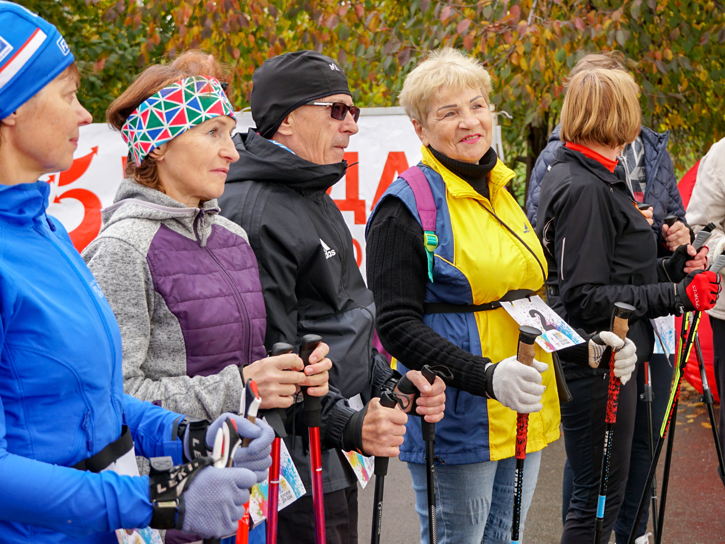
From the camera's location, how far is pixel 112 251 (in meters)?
1.90

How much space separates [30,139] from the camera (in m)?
1.47

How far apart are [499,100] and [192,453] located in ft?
18.5

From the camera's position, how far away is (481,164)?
2741 millimetres

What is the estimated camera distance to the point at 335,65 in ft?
8.22

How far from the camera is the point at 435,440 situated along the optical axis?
2608 millimetres

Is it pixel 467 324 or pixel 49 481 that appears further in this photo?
pixel 467 324

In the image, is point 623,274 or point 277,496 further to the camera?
point 623,274

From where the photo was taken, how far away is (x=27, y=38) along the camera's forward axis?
1450 millimetres

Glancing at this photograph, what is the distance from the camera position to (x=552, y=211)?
301 centimetres

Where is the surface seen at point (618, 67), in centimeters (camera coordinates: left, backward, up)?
(-116, -364, 93)

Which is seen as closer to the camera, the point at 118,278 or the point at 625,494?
the point at 118,278

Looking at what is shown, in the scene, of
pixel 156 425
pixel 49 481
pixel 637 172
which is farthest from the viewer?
pixel 637 172

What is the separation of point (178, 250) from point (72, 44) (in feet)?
22.5

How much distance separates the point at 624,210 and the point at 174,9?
5.57 meters

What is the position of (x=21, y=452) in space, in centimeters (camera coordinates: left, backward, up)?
(58, -143, -31)

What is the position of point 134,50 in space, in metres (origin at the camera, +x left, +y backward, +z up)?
(2.25, -8.21, 2.19)

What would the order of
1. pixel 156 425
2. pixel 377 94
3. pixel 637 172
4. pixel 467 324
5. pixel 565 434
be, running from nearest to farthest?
1. pixel 156 425
2. pixel 467 324
3. pixel 565 434
4. pixel 637 172
5. pixel 377 94

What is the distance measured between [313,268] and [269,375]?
41 centimetres

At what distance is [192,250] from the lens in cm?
202

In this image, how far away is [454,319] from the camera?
8.43ft

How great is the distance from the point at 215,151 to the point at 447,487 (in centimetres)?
130

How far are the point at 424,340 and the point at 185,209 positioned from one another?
0.84 meters
